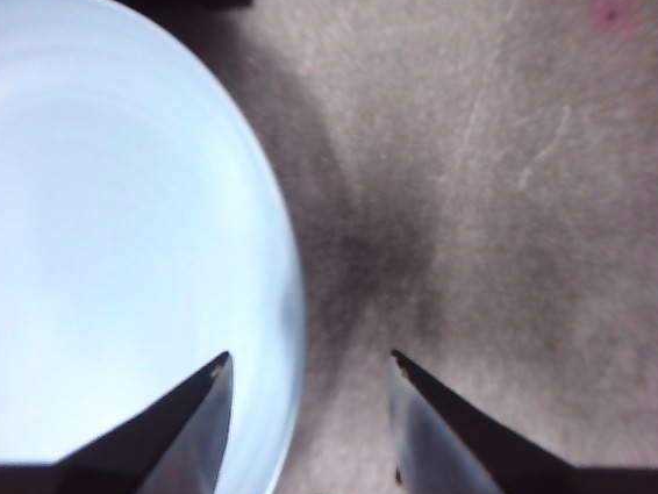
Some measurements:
The arm's lateral step to align the jaws with the blue plate located at (94, 253) is 8 cm left.
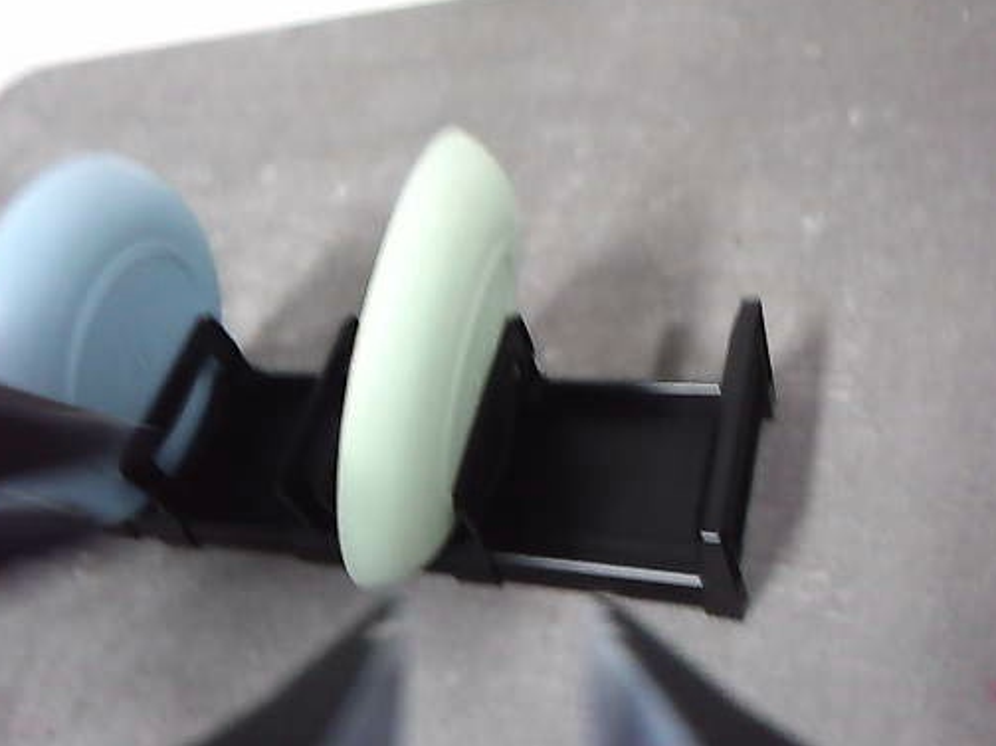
The arm's lateral step to align the jaws with the rack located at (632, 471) is 7 cm right.
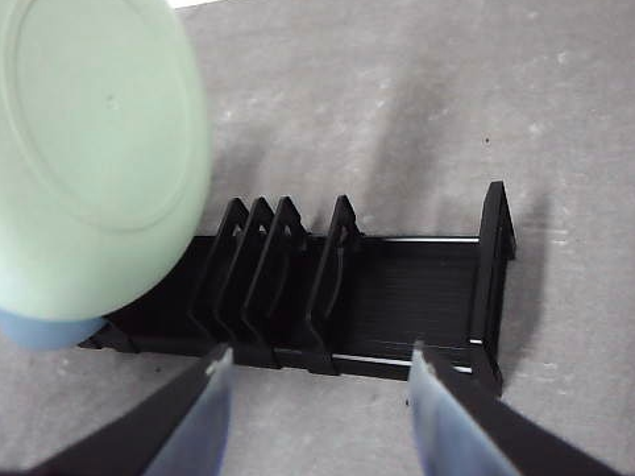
The arm's lateral step to align the jaws with the green plate located at (63, 128) is 13 cm left.
